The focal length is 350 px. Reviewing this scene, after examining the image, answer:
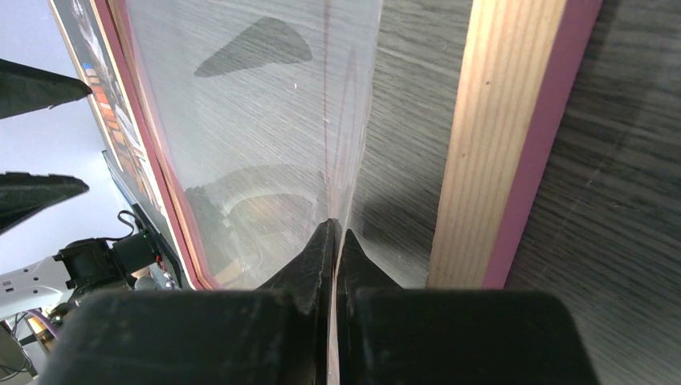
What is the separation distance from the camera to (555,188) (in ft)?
0.27

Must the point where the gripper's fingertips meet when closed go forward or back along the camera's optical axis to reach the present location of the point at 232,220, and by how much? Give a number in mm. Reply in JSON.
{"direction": "forward", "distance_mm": 119}

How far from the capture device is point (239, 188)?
233mm

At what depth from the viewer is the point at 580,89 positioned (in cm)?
7.2

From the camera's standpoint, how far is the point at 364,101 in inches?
4.64

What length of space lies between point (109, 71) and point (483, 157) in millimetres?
437

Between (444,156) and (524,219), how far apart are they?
0.092 feet

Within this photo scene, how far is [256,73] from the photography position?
0.16 meters

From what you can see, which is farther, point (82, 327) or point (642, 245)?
point (642, 245)

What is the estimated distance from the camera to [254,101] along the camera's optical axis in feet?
0.57

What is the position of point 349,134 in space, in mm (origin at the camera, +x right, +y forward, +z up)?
(3, 130, 22)

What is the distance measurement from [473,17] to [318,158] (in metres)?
0.09

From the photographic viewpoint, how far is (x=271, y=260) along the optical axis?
0.24m

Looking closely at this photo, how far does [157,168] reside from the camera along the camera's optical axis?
0.34 m

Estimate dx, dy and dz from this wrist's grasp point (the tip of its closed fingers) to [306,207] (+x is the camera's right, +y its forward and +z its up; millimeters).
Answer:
(-15, 25, 10)

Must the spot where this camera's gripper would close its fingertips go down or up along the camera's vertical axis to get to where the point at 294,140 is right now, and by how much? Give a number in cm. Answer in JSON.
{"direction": "up", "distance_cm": 4.1}

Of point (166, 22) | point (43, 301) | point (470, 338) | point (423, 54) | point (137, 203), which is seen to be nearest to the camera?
point (470, 338)

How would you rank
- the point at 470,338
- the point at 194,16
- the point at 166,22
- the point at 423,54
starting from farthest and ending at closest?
the point at 166,22, the point at 194,16, the point at 423,54, the point at 470,338

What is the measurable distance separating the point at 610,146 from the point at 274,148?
14.0 cm

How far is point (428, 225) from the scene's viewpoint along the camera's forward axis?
119 mm

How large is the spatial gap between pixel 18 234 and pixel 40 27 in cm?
45.2

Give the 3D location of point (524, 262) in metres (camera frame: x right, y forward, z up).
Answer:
(0.051, 0.097, -0.019)

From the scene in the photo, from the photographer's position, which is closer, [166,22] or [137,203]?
[166,22]

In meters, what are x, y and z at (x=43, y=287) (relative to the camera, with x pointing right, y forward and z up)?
(-0.425, 0.489, -0.133)

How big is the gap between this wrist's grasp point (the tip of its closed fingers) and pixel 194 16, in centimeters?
14.2

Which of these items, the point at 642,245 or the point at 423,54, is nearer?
the point at 642,245
